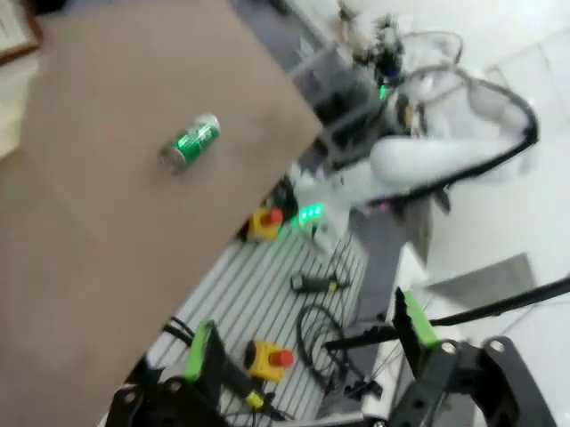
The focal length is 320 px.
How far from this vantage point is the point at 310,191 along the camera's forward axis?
92.3 centimetres

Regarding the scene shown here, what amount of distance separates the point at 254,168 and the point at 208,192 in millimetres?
148

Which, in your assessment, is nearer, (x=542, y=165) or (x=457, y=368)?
(x=457, y=368)

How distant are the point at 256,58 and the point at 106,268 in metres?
0.725

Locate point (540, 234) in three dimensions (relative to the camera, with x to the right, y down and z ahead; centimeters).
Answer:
(202.7, 12.8, 200.8)

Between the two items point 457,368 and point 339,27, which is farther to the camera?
point 339,27

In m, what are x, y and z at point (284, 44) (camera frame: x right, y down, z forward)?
(-0.009, -1.774, 2.967)

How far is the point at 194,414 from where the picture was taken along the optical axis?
0.253 ft

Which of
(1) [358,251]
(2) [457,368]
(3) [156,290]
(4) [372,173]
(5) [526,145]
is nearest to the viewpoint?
(2) [457,368]

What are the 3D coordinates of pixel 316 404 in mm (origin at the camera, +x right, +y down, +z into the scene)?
(82, 491, 754)

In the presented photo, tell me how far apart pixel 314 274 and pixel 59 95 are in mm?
763

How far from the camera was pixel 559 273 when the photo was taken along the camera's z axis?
5.304ft

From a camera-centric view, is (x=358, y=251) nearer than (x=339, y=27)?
Yes

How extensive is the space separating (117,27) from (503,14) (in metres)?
3.396

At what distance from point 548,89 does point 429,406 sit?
12.442 ft

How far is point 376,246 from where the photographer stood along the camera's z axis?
8.552 ft

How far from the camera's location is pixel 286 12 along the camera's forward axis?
131.48 inches

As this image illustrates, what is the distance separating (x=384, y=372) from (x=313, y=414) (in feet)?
0.846

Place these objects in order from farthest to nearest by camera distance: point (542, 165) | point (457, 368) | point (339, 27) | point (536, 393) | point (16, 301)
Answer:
point (542, 165) > point (339, 27) > point (16, 301) > point (457, 368) > point (536, 393)

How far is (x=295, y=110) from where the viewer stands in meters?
0.905

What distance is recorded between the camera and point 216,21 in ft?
2.552

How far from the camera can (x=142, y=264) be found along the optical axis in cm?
43.8

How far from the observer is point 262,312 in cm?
73.8
